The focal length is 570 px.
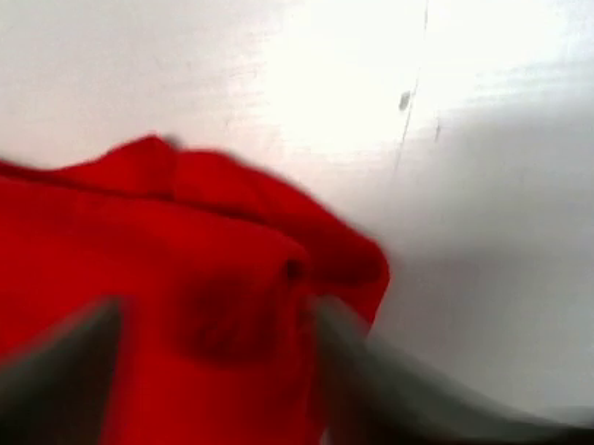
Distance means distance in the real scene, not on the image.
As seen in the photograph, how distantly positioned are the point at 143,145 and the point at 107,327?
119mm

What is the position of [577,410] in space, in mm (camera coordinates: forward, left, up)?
(205, -97, -66)

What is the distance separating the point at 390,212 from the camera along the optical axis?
212mm

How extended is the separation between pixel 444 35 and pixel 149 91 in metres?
0.114

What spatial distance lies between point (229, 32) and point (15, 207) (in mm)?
110

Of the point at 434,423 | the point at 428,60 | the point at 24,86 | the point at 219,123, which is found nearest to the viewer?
the point at 434,423

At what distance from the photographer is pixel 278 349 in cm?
21.1

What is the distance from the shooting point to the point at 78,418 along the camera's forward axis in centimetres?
10.5

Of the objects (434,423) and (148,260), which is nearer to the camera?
(434,423)

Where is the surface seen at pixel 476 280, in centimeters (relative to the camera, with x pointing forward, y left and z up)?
(20.8, -6.3, -2.1)

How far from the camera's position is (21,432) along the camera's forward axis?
0.078 metres

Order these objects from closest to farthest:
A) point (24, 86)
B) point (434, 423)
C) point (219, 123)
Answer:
point (434, 423)
point (219, 123)
point (24, 86)

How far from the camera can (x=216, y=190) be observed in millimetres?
225

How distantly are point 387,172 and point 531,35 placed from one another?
62 millimetres

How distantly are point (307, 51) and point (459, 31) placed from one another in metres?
0.052

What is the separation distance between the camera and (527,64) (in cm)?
19.2

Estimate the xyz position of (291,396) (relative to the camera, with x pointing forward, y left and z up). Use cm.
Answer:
(21.4, 0.2, -6.6)

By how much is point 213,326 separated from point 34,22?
153 millimetres

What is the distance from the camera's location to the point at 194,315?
0.213m

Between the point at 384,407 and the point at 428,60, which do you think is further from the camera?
the point at 428,60

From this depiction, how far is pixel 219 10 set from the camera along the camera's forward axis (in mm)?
217

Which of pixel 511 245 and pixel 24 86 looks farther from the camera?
pixel 24 86

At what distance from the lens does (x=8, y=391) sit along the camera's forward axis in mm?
78
